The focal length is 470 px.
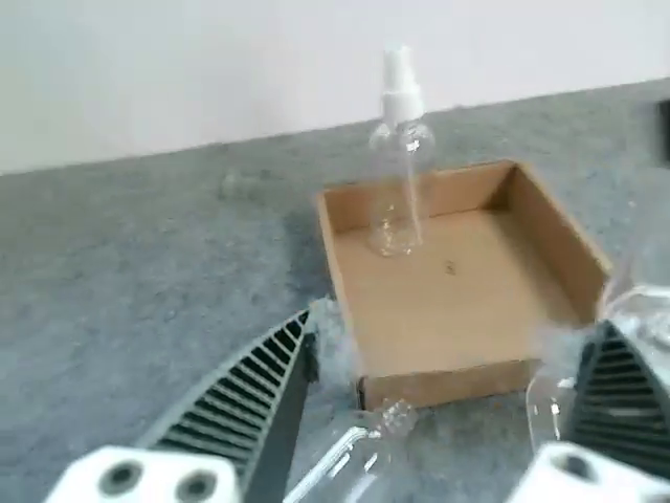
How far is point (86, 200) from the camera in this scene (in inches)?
16.05

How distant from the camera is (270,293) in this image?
0.322 m

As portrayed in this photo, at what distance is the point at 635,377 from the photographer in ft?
0.311

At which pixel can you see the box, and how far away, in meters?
(451, 284), 0.317 meters

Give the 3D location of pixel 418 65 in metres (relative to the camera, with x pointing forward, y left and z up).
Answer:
(0.449, -0.079, 0.176)

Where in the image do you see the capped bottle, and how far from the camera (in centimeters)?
(400, 157), 28.9 centimeters

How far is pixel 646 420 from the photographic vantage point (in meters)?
0.084

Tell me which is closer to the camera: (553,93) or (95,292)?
(95,292)

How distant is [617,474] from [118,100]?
17.92 inches

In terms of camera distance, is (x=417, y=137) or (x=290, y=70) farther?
(x=290, y=70)

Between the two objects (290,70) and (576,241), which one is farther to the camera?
(290,70)

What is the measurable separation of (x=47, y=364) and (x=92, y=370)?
3.1 cm

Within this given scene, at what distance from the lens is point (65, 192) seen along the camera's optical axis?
1.373 ft

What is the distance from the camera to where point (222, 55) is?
1.356ft

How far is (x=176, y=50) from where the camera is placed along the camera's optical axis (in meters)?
0.405

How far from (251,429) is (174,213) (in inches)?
12.87

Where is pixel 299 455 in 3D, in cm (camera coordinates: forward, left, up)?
(24.4, 1.8, -10.5)

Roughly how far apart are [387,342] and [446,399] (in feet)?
0.167

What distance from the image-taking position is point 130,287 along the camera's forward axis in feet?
1.094
